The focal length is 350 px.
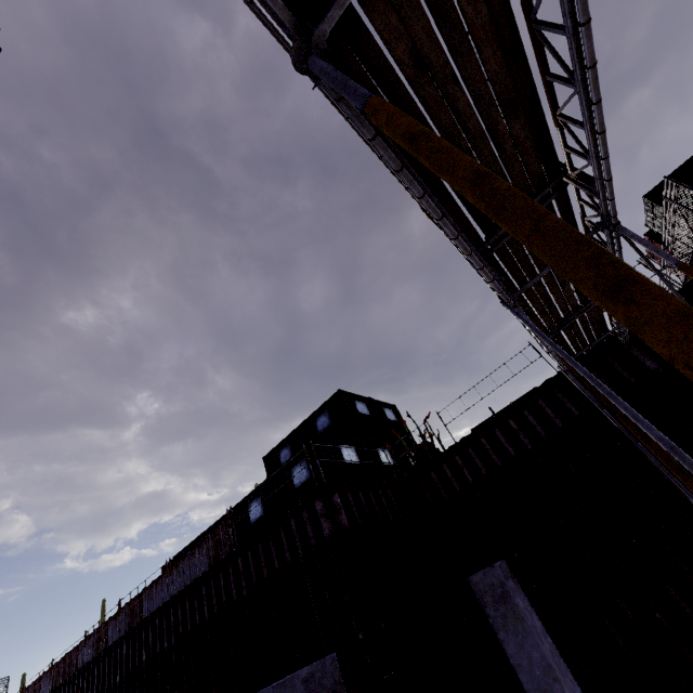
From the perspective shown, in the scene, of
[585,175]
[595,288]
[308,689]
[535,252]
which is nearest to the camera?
[595,288]

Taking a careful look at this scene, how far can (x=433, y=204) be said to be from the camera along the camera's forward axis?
304 cm

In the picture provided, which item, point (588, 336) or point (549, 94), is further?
point (588, 336)

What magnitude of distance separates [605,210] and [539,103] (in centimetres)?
160

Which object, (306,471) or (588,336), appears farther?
(306,471)

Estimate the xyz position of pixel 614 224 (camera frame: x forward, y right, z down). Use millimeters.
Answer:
(4273, 3305, -1502)

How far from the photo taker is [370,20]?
2.52 m

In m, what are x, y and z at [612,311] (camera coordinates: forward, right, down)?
(0.72, 0.55, -0.07)

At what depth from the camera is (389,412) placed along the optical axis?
18578 millimetres

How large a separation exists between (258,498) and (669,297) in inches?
606

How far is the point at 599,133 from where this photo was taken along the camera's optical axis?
3150 millimetres

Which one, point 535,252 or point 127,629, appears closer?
point 535,252

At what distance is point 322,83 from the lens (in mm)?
2168

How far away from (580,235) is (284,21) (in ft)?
7.09

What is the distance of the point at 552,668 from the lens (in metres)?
5.46

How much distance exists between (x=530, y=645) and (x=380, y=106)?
7867 millimetres

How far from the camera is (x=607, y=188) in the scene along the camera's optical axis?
12.3 ft

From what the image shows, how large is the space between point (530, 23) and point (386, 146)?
174cm

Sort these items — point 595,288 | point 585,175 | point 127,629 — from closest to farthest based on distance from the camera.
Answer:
1. point 595,288
2. point 585,175
3. point 127,629

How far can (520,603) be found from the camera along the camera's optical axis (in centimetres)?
610

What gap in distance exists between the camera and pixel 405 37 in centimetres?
267

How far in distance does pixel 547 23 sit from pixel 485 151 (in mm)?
1058

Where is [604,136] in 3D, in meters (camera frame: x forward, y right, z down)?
(3.18, 2.37, -1.92)
